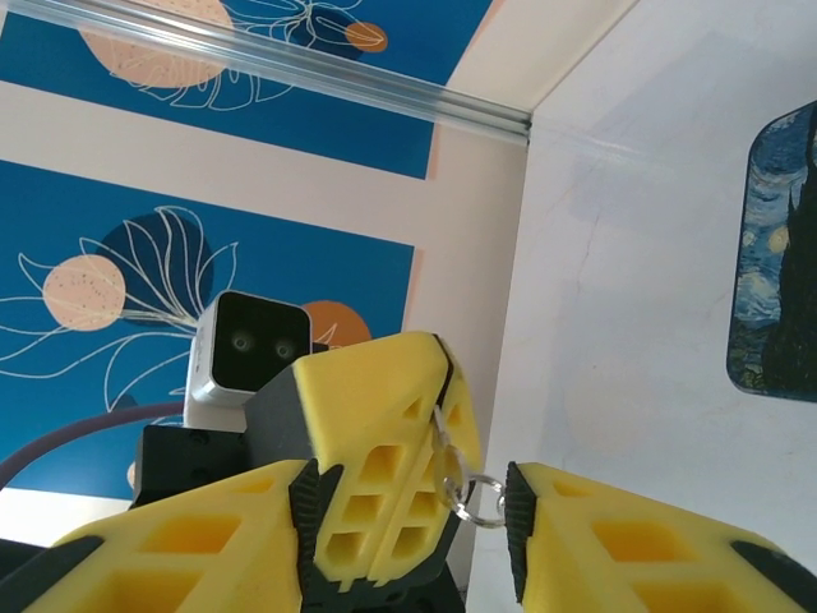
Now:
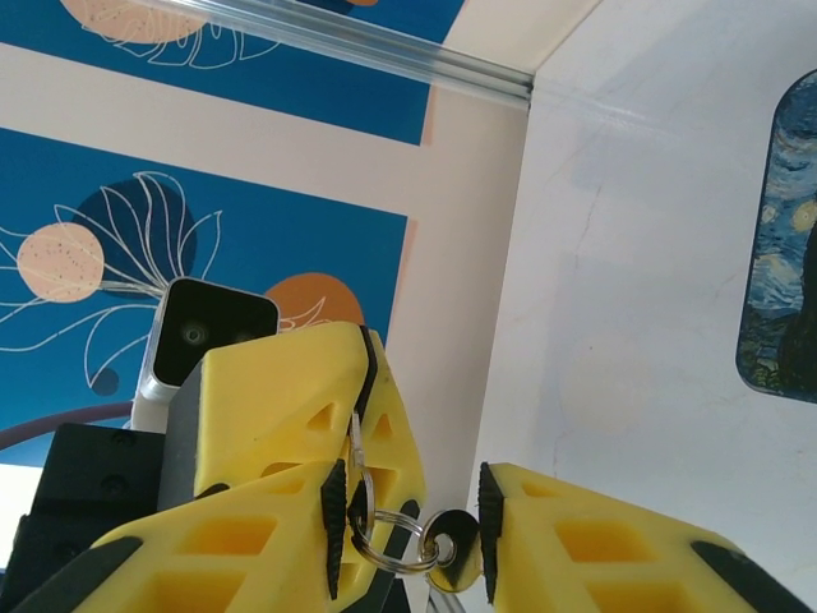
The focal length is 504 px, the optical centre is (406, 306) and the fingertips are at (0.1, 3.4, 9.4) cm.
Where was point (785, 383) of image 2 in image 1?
[769, 384]
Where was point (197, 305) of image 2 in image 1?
[243, 316]
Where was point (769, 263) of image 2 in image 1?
[750, 281]
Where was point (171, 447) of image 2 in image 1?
[262, 441]
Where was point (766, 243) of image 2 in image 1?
[747, 263]
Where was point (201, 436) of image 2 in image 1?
[311, 427]
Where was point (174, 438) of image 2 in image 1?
[264, 433]
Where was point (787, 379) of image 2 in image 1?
[770, 380]
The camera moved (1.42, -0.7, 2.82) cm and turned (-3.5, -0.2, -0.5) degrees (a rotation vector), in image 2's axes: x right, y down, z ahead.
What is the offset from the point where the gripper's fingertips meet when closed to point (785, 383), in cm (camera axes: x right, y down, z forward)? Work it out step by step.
In image 1: (769, 384)
Lens distortion: small
With the camera's turn undone = (769, 384) rotated by (3.5, 0.2, 0.5) degrees = (768, 356)
Shift in y = 356 - 383 = -27 px
Pixels from centre = 356 - 306 = 50 px
Depth = (focal length * move down - pixels from centre * move ahead) / shift = (504 * (-0.7) - 50 * 2.82) / (-27) = (-352.8 - 141) / (-27) = -493.8 / (-27) = 18.3 cm
Right of the camera ~ 14.0 cm
Down from the camera ~ 2.8 cm
Offset = (right, down, depth) - fingertips = (14.0, 2.8, 18.3) - (0.1, 3.4, 9.4) = (13.9, -0.6, 8.9) cm
Would the fingertips close on that exact spot? no
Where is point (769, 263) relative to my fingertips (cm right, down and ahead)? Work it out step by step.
In image 1: (750, 281)
Lens distortion: small
With the camera's turn undone = (750, 281) rotated by (3.5, 0.2, 0.5) degrees = (755, 253)
Shift in x = 755 - 769 = -14 px
Pixels from centre = 755 - 406 = 349 px
Depth = (focal length * move right - pixels from centre * move ahead) / shift = (504 * 1.42 - 349 * 2.82) / (-14) = (715.68 - 984.18) / (-14) = -268.5 / (-14) = 19.2 cm
Right of the camera ~ 14.1 cm
Down from the camera ~ -1.6 cm
Offset = (right, down, depth) - fingertips = (14.1, -1.6, 19.2) - (0.1, 3.4, 9.4) = (14.0, -5.0, 9.8) cm
Would the fingertips close on that exact spot? no
